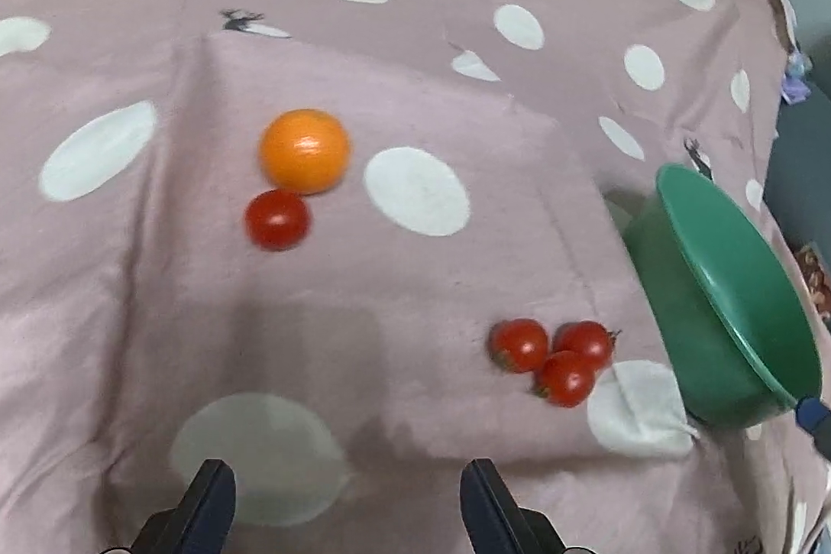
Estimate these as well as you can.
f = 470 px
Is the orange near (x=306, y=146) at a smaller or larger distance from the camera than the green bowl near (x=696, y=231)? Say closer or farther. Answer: Closer.
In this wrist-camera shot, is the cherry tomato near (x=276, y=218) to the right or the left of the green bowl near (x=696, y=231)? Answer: Left.
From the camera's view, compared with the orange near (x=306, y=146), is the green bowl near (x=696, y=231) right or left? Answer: Right.
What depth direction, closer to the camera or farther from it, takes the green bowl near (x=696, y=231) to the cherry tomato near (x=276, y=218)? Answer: Closer.
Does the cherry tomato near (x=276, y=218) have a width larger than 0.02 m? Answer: Yes.
